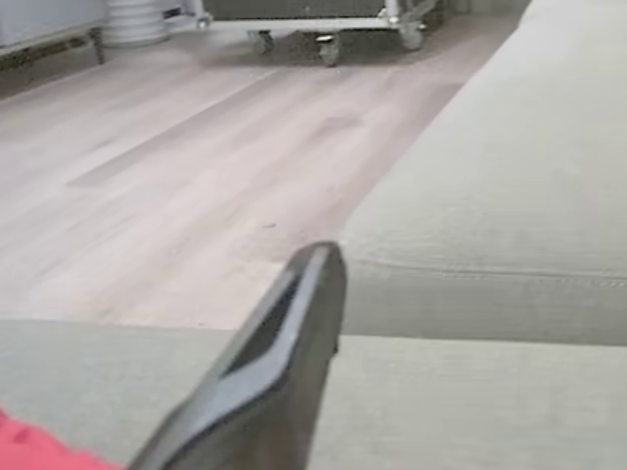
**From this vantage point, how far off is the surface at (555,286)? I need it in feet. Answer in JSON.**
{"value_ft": 1.8}

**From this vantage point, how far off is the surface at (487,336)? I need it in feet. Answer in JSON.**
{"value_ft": 1.9}

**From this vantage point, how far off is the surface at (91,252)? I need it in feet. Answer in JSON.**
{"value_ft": 5.1}

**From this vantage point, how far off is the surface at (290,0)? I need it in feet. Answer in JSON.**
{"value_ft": 8.9}

